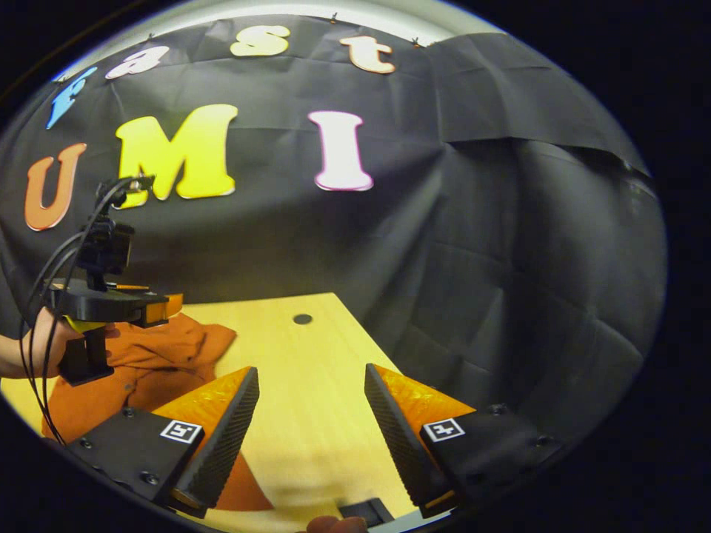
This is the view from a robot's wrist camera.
### Roughly how much farther back than the garment at pixel (155, 363) is the surface at (500, 254)? Reply in plain English.
Behind the garment at pixel (155, 363), at a greater camera distance, sits the surface at (500, 254), by 30.4 cm.

### What distance separates the bare table at pixel (312, 414) from the camera? Reply in plain English.
The camera is separated from the bare table at pixel (312, 414) by 37.0 cm.

### Distance from camera to the surface at (319, 255) minus distance to the surface at (196, 192): what is it? Reply in plain English.
With the surface at (196, 192) set to zero depth, the surface at (319, 255) sits at 25.5 cm.

